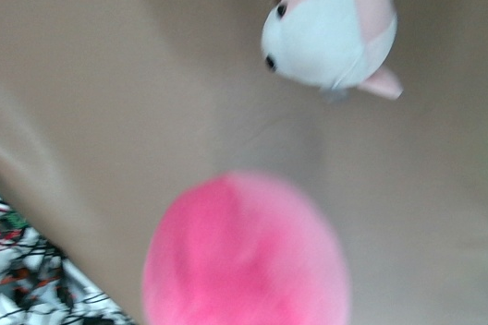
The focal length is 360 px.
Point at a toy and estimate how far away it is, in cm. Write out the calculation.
Pixel: (328, 41)
Opposite edges: (262, 45), (391, 45)
Span in the image = 391 − 262 = 129 px
Real span ≈ 10.8 cm
Distance = focal length × real span ÷ span in the image = 360 × 10.8 ÷ 129 = 30.1 cm
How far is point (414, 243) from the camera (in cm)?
81.3
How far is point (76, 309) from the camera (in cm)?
78.6
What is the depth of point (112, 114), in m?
0.472
